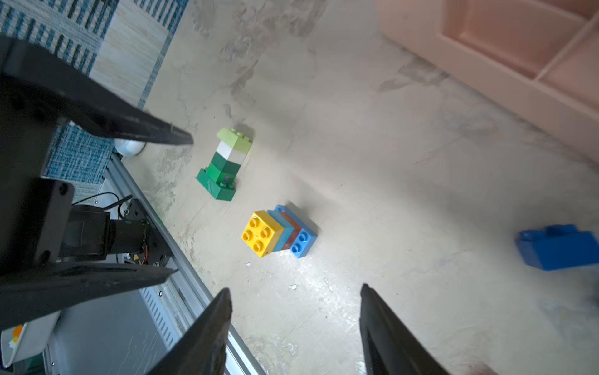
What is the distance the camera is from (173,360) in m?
0.060

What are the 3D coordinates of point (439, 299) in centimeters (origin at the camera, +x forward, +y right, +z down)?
(20.0, 13.6, 10.0)

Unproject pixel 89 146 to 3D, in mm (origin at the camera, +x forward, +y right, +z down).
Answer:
(568, -560, -98)

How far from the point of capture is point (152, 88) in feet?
1.797

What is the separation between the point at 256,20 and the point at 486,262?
0.473m

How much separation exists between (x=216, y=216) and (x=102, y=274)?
25.1 cm

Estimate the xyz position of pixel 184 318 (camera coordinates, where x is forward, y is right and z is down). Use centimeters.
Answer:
(35.8, -19.0, 21.0)

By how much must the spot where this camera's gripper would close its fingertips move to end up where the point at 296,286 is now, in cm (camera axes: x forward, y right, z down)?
(17.6, 0.0, 7.0)

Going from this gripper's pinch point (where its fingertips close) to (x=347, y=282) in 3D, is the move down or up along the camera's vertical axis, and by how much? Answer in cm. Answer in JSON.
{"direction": "down", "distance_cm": 5.3}

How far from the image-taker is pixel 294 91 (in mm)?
321

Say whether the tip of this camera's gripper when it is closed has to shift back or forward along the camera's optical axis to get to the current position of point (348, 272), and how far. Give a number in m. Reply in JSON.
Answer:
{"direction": "forward", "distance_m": 0.147}

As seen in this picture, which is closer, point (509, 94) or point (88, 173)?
point (509, 94)

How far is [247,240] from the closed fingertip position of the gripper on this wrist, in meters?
0.132

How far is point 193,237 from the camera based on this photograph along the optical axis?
0.381 m

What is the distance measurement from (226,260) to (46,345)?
2.330 ft

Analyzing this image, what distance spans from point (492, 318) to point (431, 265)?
56 mm

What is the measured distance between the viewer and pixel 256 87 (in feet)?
1.192

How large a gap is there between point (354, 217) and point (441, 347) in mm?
135

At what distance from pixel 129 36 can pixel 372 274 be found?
732 millimetres

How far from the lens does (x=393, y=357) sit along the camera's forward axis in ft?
0.223

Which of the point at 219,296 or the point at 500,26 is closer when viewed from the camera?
the point at 219,296

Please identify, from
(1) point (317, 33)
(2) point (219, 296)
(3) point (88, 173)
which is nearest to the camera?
(2) point (219, 296)

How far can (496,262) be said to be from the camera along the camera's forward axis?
18.4cm

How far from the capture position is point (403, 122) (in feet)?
0.783

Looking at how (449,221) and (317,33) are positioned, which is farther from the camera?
(317,33)

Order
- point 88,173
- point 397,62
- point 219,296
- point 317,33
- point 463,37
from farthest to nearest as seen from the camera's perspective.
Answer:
point 88,173 → point 317,33 → point 397,62 → point 463,37 → point 219,296

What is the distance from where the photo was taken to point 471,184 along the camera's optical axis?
0.659 ft
